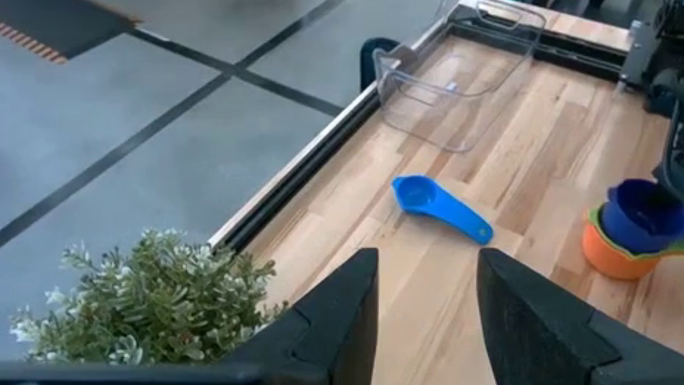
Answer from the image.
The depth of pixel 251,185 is 1.82 m.
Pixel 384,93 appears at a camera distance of 0.68 m.
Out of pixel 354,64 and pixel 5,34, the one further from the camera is pixel 5,34.
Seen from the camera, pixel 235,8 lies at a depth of 2.76 m.
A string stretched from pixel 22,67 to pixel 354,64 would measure 1.62 m.
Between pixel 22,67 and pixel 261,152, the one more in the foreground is pixel 261,152.
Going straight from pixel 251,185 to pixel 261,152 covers 0.17 m.
